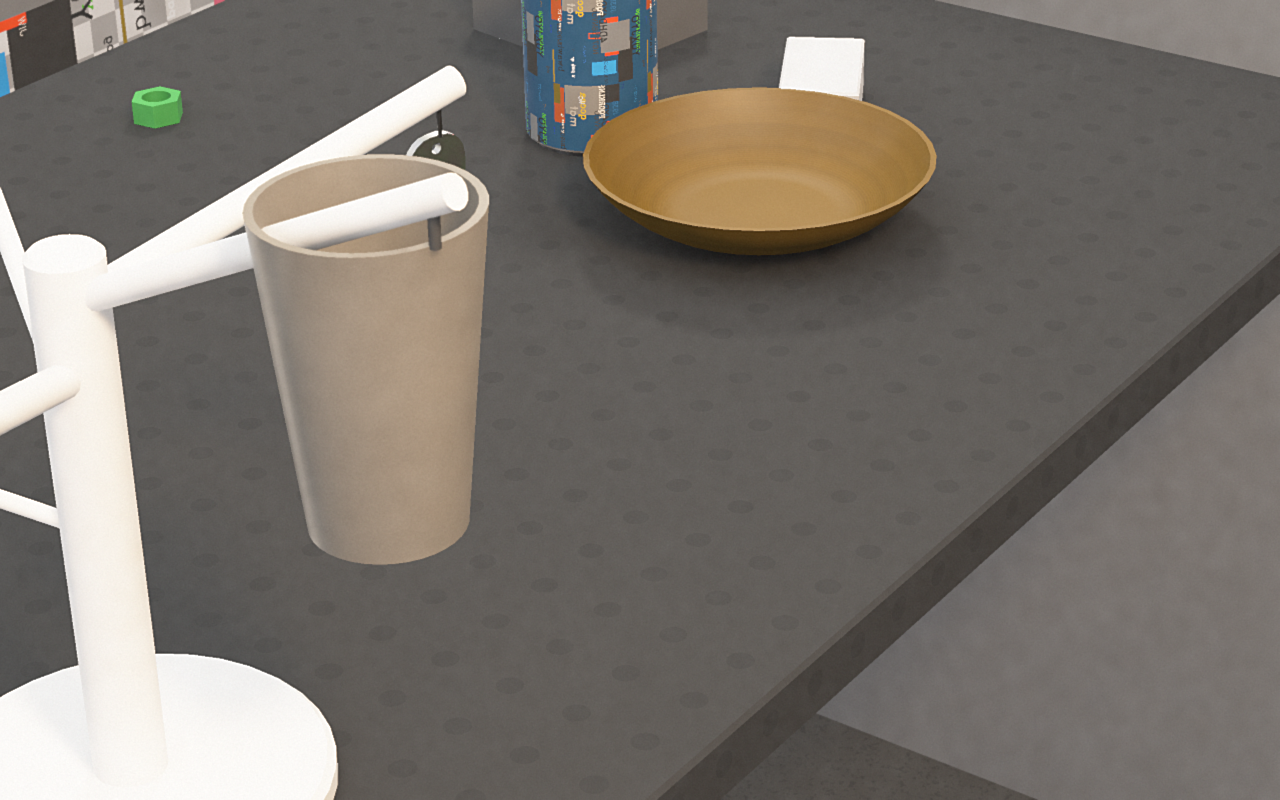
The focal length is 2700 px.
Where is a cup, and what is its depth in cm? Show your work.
Pixel: (375, 358)
Endpoints: (344, 559), (368, 155)
Size in pixels = √((368 - 344)² + (559 - 155)²) = 405 px
Physical size ≈ 12.7 cm
Depth = focal length × physical size / size in pixels = 2700 × 12.7 / 405 = 84.7 cm
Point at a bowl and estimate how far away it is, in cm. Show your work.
Pixel: (759, 168)
Endpoints: (586, 171), (933, 171)
Size in pixels = 933 - 586 = 347 px
Physical size ≈ 17.8 cm
Depth = focal length × physical size / size in pixels = 2700 × 17.8 / 347 = 138.5 cm
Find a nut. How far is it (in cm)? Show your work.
Pixel: (157, 107)
Endpoints: (133, 110), (181, 105)
Size in pixels = √((181 - 133)² + (110 - 105)²) = 48 px
Physical size ≈ 2.7 cm
Depth = focal length × physical size / size in pixels = 2700 × 2.7 / 48 = 151.9 cm
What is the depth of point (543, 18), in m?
1.450
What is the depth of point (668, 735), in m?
1.014
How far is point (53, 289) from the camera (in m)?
0.871
